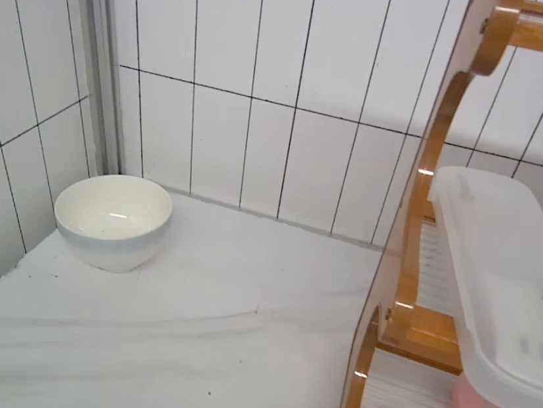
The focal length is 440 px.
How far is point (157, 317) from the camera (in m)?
0.430
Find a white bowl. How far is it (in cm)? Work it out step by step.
Pixel: (115, 211)
Endpoints: (54, 207), (165, 234)
Apparent span = √((165 − 54)² + (234 − 207)²) = 114 px
Actual span ≈ 12.7 cm
Depth = focal length × actual span ÷ apparent span = 440 × 12.7 ÷ 114 = 49.0 cm
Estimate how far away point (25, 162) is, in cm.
51.8
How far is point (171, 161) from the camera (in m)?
0.624
